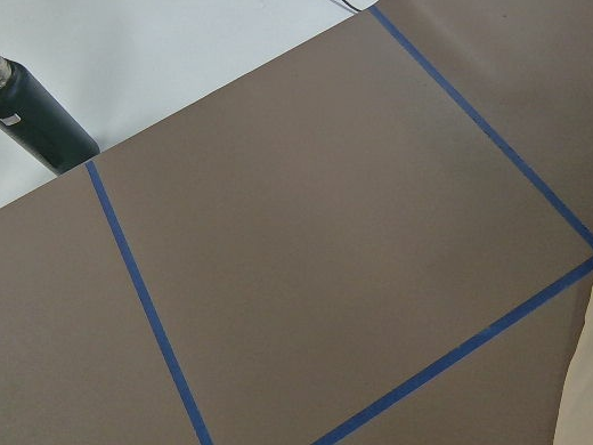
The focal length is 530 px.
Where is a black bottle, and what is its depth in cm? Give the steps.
Position in the image: (2, 88)
Endpoints: (0, 128), (42, 86)
Size in pixels = sqrt((42 - 0)**2 + (128 - 86)**2) = 59 px
Actual size ~ 6.7 cm
Depth = focal length * actual size / size in pixels = 530 * 6.7 / 59 = 60.2 cm
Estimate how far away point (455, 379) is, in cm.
46.7
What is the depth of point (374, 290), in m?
0.51
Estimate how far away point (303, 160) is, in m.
0.59
